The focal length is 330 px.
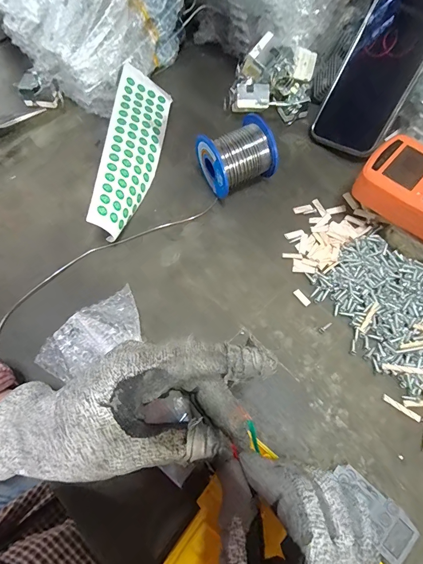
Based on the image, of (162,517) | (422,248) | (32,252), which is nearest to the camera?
(162,517)

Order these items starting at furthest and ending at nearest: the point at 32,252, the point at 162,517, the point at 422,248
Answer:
1. the point at 32,252
2. the point at 422,248
3. the point at 162,517

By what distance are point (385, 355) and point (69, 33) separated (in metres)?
0.431

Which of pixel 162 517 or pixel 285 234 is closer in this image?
pixel 162 517

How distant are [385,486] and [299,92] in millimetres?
396

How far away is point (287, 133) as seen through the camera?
1.276ft

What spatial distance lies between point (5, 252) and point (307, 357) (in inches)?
12.36

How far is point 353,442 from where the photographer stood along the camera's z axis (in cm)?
26.9

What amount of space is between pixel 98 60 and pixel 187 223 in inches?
8.13

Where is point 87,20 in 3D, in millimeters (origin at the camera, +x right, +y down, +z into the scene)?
(-124, -260, 329)

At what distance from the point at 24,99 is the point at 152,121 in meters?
0.170

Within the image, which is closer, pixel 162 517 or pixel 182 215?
pixel 162 517

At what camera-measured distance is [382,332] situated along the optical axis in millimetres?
295

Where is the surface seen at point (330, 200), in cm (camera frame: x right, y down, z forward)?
(12.8, -8.7, 35.3)

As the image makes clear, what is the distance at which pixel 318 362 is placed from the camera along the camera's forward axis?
29.2cm

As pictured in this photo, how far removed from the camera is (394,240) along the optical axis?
31.8 cm

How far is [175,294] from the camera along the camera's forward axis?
31.7 cm

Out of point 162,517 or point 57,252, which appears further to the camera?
point 57,252

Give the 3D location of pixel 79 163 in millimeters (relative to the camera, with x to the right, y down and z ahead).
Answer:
(-152, -137, 381)

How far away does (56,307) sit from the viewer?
314mm

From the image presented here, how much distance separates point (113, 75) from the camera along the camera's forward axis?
374mm

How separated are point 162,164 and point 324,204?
7.18 inches

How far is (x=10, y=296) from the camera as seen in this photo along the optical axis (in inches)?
12.18
